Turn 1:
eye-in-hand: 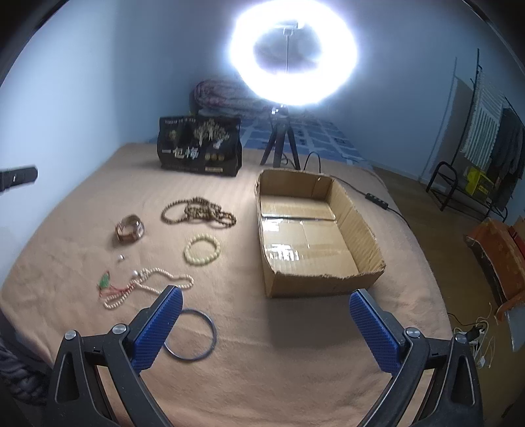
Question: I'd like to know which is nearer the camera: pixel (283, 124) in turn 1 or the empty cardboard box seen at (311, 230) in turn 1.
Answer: the empty cardboard box seen at (311, 230) in turn 1

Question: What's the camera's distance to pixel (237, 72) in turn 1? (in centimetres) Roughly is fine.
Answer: approx. 37 cm

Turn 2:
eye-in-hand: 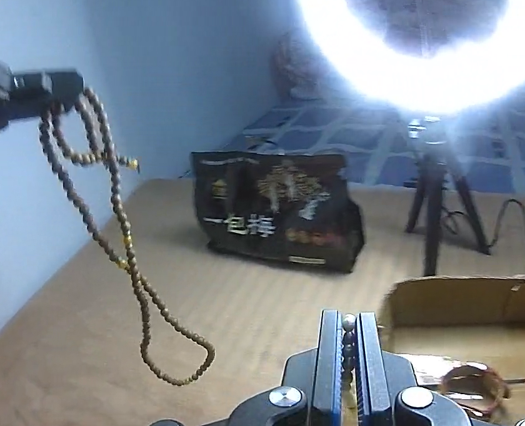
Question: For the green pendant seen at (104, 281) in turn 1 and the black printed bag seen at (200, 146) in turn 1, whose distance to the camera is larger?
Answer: the black printed bag

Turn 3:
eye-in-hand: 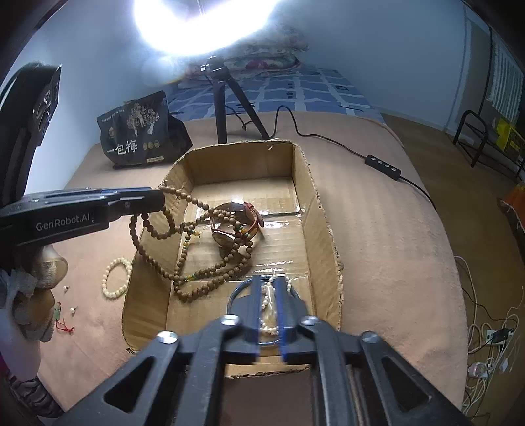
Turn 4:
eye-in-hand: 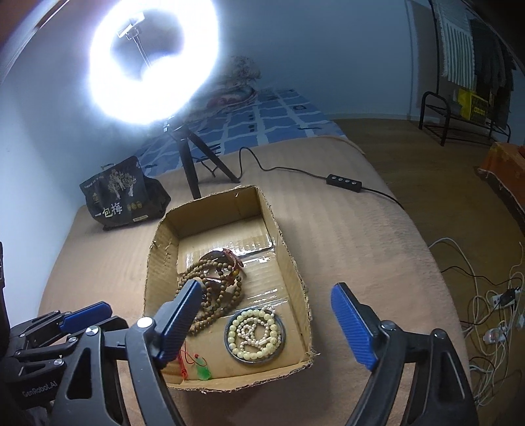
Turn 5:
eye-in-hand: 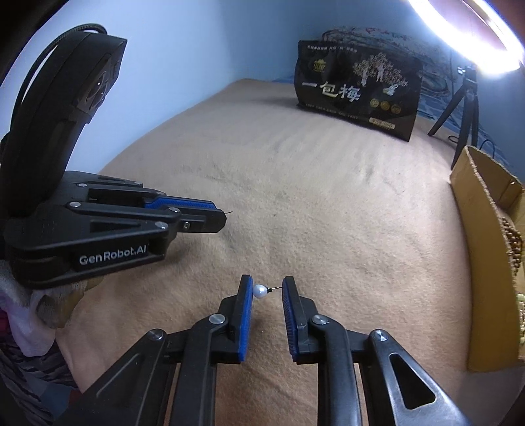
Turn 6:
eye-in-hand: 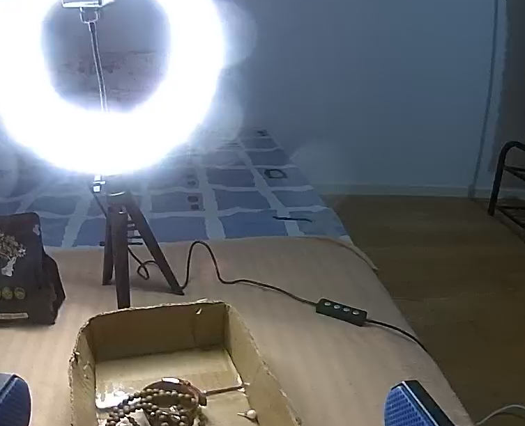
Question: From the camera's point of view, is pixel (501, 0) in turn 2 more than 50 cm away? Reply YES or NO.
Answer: NO

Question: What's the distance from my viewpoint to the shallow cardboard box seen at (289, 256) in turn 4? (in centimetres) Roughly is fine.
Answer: approx. 21 cm

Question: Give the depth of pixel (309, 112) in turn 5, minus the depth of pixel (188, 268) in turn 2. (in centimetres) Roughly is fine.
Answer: -23 cm

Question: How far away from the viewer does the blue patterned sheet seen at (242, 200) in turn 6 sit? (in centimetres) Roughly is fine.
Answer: approx. 98 cm

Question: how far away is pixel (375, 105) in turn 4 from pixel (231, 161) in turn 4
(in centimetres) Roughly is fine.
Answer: approx. 162 cm

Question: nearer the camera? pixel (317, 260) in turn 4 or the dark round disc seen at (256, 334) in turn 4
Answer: the dark round disc seen at (256, 334) in turn 4

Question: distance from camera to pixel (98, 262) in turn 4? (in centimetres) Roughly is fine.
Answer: approx. 35 cm

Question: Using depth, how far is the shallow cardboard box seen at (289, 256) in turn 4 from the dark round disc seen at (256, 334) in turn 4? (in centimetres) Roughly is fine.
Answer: approx. 10 cm

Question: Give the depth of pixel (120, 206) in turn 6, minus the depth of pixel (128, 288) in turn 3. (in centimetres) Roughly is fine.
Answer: 37 cm

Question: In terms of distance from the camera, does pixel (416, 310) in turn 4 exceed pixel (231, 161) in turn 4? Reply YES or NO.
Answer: NO

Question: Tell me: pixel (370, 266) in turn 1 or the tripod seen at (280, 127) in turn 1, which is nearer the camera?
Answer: pixel (370, 266) in turn 1

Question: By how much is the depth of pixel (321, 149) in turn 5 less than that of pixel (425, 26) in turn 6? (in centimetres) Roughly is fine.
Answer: 149 cm

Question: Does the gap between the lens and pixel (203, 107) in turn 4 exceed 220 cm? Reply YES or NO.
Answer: NO

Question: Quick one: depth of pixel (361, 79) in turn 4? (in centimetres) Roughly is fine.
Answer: approx. 117 cm

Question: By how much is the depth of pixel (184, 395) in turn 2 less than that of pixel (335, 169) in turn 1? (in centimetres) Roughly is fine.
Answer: 25 cm

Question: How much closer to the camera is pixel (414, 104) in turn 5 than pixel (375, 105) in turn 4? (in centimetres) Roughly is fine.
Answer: 112 cm

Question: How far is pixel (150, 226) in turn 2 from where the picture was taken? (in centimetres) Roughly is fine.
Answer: approx. 69 cm

